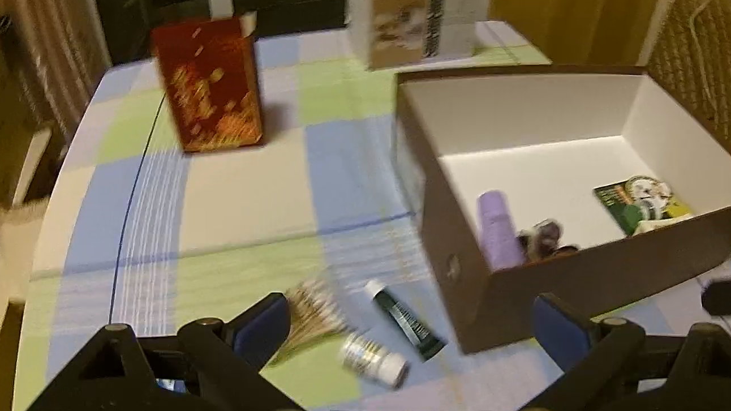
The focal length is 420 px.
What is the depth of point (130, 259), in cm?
35.8
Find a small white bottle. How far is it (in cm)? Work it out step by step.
Location: (363, 355)
Edge pixels: (341, 346), (405, 376)
Span in the image = √((405 - 341)² + (376 - 346)²) = 71 px
Physical span ≈ 5.2 cm
Distance = focal length · physical span / span in the image = 420 · 5.2 / 71 = 30.8 cm
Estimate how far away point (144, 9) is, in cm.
144.7
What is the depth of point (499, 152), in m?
0.51
